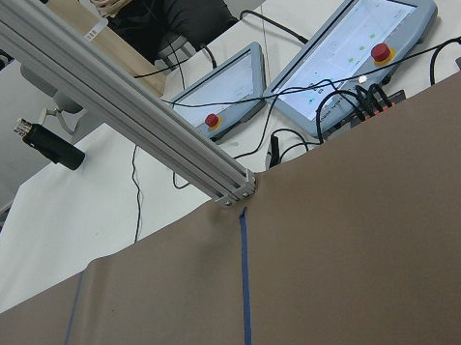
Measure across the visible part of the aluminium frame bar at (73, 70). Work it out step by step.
True span ≈ 6.3 cm
Opposite edges: (59, 88), (93, 46)
Span in pixels = √((93 − 59)² + (88 − 46)²) = 54 px
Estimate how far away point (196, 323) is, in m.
0.59
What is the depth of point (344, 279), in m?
0.48
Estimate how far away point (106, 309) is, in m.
0.74
